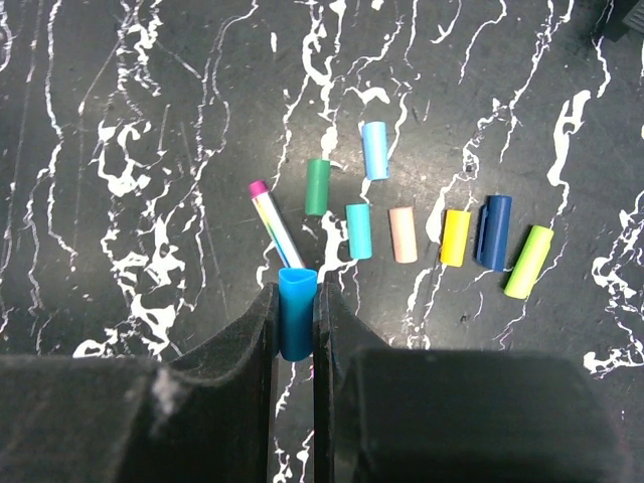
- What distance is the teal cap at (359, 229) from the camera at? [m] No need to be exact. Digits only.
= 0.22
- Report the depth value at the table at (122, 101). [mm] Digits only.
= 222
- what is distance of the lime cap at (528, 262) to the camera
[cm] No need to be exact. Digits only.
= 22
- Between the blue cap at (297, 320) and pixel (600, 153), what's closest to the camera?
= blue cap at (297, 320)
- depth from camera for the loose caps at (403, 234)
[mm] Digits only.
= 218
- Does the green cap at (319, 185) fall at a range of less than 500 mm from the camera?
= Yep.
